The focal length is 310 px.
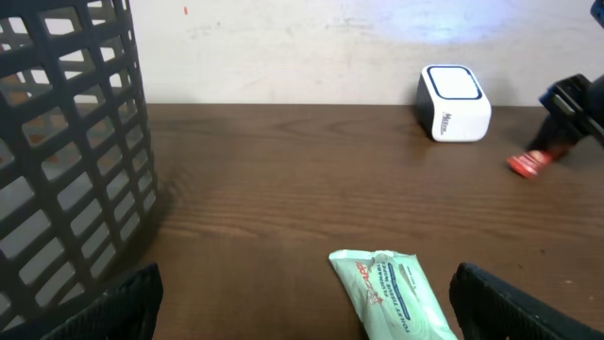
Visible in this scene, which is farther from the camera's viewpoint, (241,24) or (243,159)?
(241,24)

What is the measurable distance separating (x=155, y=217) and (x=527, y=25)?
25.70 inches

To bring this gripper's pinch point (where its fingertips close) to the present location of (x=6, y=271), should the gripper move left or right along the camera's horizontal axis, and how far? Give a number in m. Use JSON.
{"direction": "left", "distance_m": 0.150}

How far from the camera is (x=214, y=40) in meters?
0.543

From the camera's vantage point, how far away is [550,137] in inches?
15.71

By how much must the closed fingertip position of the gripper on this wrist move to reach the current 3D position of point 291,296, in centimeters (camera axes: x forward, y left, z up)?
(17.0, 1.1, -7.5)

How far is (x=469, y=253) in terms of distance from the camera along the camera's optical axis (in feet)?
0.994

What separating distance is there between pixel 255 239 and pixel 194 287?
2.90 inches

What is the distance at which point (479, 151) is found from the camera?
46.1cm

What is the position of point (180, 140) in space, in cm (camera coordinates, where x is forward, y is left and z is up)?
(48.8, 19.8, 4.9)

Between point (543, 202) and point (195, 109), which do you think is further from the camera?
point (195, 109)

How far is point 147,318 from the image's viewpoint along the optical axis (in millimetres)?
91

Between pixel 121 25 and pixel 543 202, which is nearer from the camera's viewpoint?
pixel 121 25

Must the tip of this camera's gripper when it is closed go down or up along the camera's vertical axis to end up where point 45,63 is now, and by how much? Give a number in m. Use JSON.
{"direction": "up", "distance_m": 0.090}

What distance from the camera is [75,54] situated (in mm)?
192

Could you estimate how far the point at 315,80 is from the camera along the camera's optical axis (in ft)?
1.906

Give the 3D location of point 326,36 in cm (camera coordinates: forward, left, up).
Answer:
(53.7, -3.7, 23.6)

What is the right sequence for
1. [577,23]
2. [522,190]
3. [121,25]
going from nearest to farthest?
1. [121,25]
2. [522,190]
3. [577,23]

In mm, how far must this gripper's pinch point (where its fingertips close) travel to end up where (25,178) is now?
158

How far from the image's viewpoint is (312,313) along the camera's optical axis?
252 millimetres

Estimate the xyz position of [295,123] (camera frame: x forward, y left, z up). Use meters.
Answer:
(0.536, 0.015, 0.083)

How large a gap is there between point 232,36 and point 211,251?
0.397 m

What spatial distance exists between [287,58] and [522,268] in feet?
1.535

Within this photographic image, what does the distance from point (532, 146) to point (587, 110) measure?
3.07 inches

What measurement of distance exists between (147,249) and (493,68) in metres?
0.629

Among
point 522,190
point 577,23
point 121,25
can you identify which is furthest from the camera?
point 577,23

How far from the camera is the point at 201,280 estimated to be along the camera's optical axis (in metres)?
0.277
